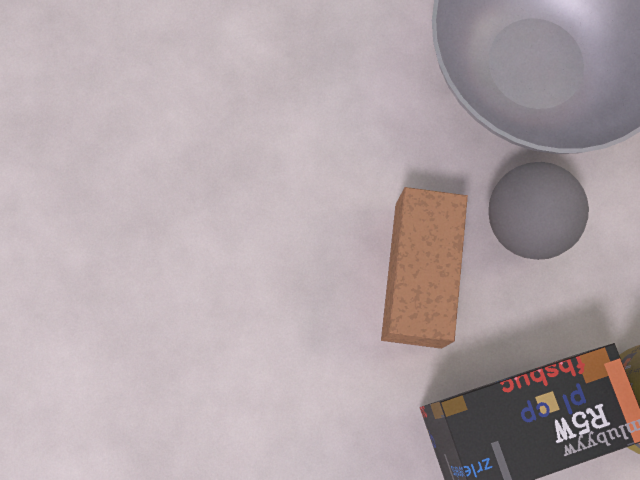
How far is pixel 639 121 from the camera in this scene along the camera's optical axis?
0.637 m

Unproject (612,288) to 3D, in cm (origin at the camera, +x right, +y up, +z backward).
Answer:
(20.8, -3.4, -66.3)

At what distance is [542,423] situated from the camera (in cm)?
56.3

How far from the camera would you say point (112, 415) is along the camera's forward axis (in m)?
0.624

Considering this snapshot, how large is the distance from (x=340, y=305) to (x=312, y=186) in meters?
0.088

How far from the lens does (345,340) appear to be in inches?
25.36

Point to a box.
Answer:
(424,268)

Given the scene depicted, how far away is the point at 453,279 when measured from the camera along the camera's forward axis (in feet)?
2.001

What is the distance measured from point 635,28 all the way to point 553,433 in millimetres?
307

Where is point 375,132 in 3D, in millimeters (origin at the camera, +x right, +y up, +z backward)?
(40, 78, -678)

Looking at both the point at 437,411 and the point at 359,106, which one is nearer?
the point at 437,411

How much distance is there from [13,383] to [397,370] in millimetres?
259

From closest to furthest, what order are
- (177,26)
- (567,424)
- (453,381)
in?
(567,424), (453,381), (177,26)

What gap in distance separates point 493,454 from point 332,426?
12.0 centimetres

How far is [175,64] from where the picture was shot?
0.681 metres

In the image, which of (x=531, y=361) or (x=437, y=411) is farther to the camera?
(x=531, y=361)

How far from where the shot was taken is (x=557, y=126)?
677 mm

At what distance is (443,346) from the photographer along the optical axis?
2.077 ft
